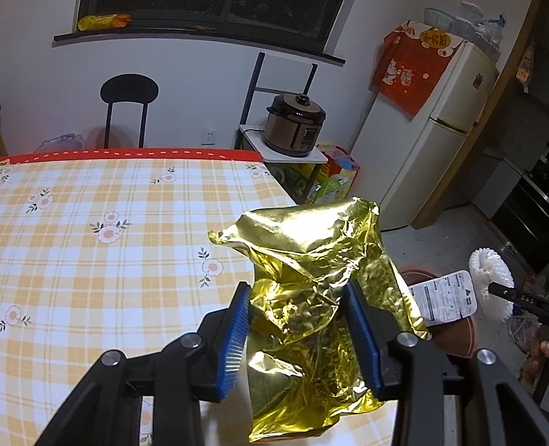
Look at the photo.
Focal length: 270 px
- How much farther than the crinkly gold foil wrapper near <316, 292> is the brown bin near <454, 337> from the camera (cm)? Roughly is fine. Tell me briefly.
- Just about 37 cm.
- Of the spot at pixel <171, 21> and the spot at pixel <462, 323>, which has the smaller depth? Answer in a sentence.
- I'd say the spot at pixel <462, 323>.
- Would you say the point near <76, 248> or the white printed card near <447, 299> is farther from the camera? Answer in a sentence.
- The white printed card is the farther one.
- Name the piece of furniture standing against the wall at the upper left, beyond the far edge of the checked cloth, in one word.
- Chair
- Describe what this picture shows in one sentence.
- Robot grippers hold a crinkled sheet of shiny gold foil beside a table with a checked floral cloth, in a room with a black chair, a cooker on a small stand and a white fridge.
